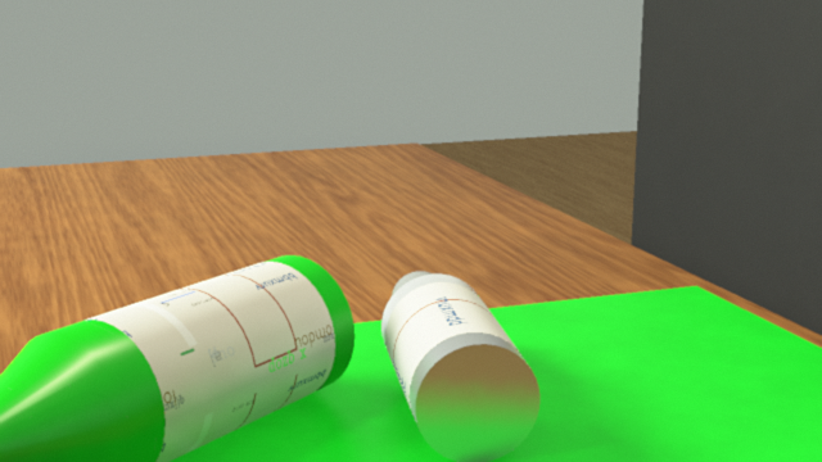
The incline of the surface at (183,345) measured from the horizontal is 47°.
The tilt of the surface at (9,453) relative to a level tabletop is 85°.
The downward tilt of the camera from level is 14°.
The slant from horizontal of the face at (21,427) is 60°.
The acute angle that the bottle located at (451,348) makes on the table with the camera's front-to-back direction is 9°.
